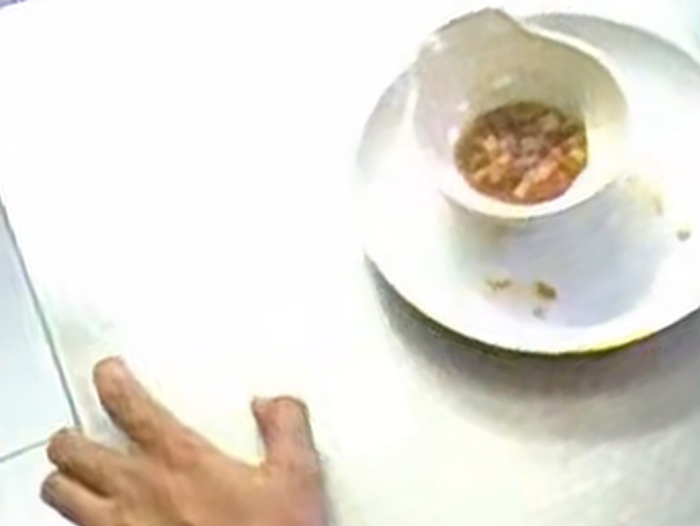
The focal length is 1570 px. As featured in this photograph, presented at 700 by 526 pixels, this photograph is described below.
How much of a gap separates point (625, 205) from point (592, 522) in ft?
0.526

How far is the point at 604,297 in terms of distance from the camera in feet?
2.437

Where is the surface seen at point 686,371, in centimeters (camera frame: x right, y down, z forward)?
(16.1, 5.2, 74.0)

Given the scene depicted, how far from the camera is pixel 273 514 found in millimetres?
661

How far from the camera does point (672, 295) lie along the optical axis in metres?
0.737

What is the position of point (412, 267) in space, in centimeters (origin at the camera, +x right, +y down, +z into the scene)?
(3.1, 0.2, 77.6)

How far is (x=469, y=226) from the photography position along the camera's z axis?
77.5cm

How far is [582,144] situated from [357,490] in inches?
8.08

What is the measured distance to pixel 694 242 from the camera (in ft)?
2.485

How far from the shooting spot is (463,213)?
0.778 metres

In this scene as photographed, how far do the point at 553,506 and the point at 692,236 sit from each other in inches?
6.06

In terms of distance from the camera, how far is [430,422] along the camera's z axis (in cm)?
74.3

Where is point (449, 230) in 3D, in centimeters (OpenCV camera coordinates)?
(4.9, -1.6, 77.5)

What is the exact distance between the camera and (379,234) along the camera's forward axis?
2.574ft

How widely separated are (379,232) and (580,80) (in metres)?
0.125

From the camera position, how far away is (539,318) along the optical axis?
75.0 cm

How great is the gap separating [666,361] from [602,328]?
0.036 m

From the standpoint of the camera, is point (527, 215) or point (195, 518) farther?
point (527, 215)

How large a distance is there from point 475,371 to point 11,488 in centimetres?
112.7
